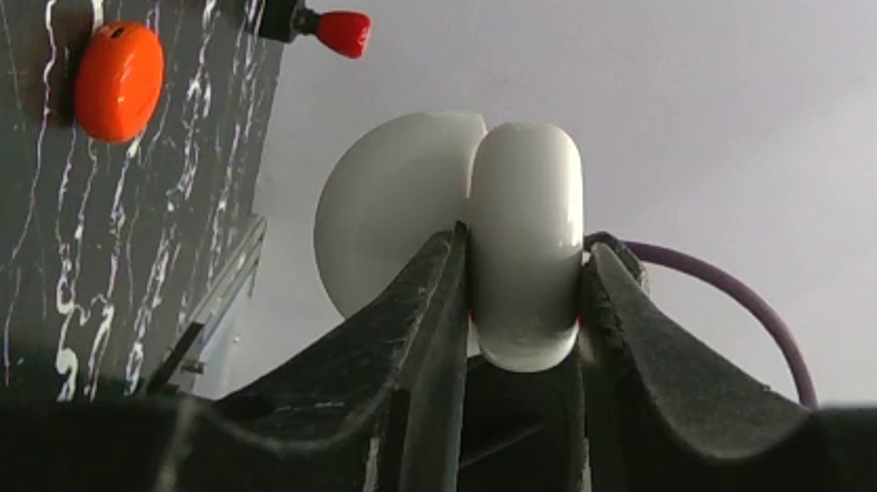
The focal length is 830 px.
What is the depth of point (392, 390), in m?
0.077
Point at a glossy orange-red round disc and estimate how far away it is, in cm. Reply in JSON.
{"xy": [118, 85], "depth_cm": 31.5}
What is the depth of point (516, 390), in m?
0.177
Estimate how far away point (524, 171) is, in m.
0.140
